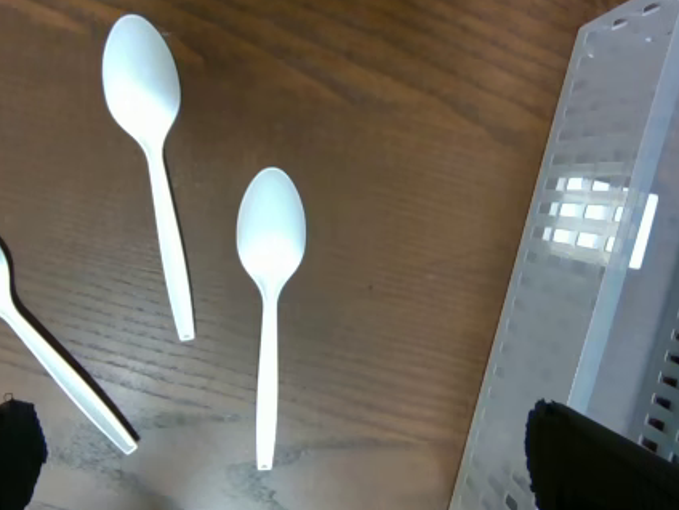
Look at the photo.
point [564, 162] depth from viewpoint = 11.5 inches
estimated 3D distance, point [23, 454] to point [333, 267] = 8.5 inches
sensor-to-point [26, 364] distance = 10.1 inches
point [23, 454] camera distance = 3.3 inches
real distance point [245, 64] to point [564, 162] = 7.0 inches
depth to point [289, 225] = 11.0 inches
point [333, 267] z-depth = 11.5 inches
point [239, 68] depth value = 10.4 inches
